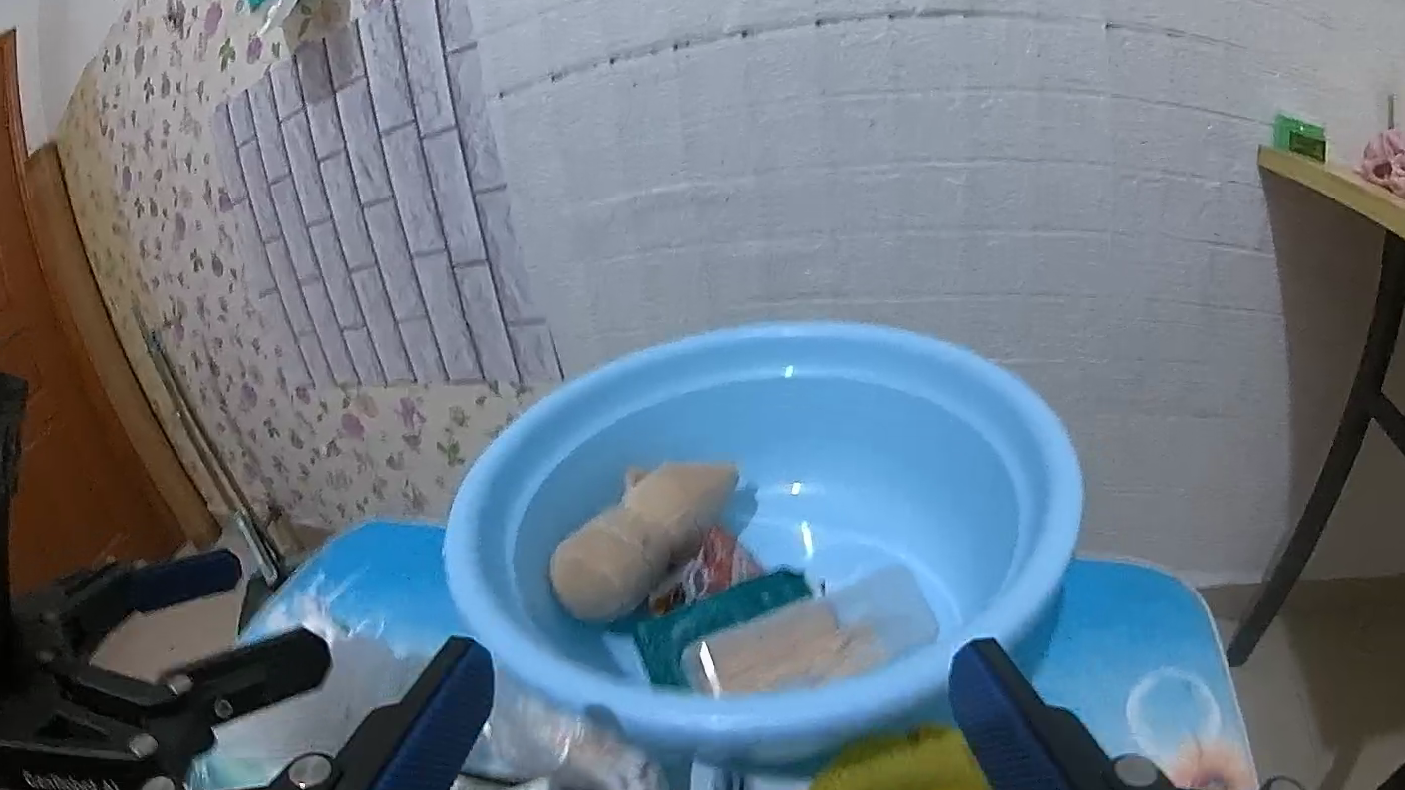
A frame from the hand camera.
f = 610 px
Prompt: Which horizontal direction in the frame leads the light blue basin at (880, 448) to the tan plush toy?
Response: Left.

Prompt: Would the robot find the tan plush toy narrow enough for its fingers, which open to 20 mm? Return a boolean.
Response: False

